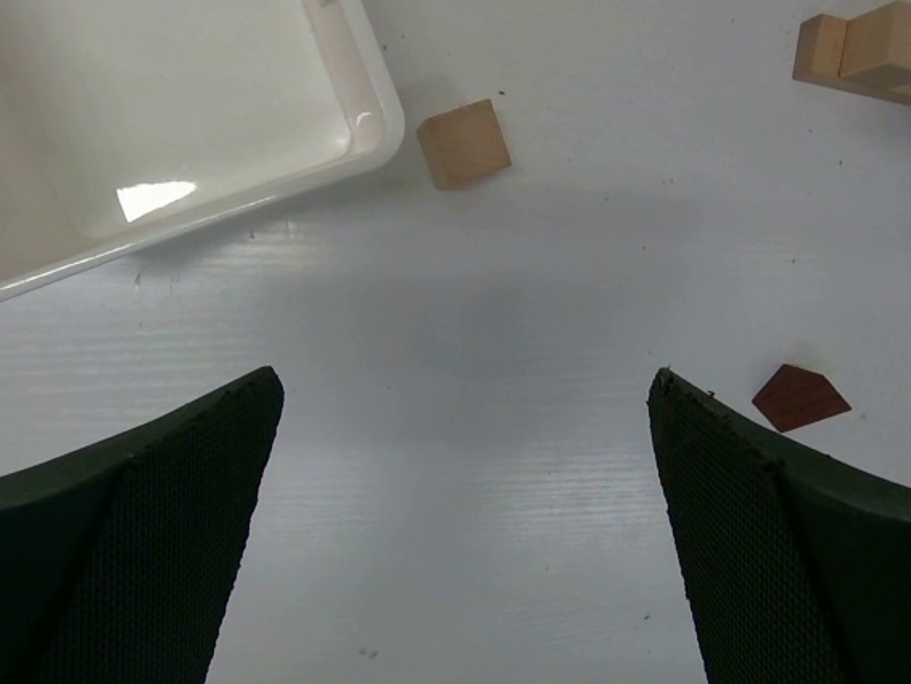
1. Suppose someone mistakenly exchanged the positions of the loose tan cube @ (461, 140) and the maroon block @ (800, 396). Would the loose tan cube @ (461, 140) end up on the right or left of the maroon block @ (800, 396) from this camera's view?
right
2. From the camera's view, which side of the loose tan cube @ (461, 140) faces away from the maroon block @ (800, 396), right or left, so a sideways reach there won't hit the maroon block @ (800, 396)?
left
